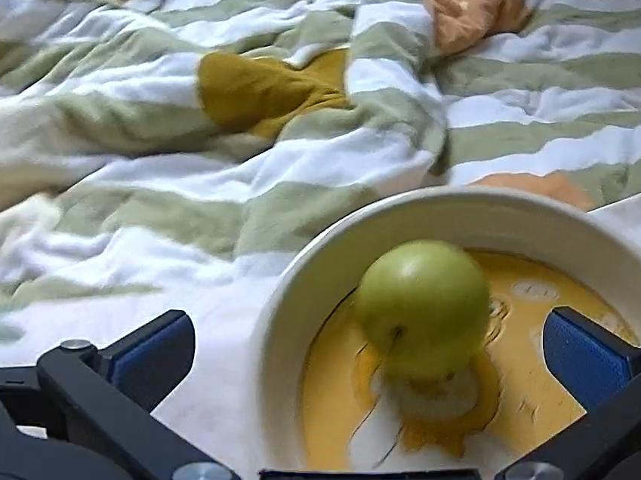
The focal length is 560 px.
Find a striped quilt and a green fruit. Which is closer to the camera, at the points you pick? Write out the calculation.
Striped quilt: at (155, 98), depth ≈ 57.1 cm
Green fruit: at (424, 299), depth ≈ 20.2 cm
Compare the depths: 20.2 < 57.1
Answer: green fruit
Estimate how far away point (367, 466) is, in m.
0.198
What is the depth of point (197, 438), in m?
0.204
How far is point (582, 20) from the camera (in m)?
0.811
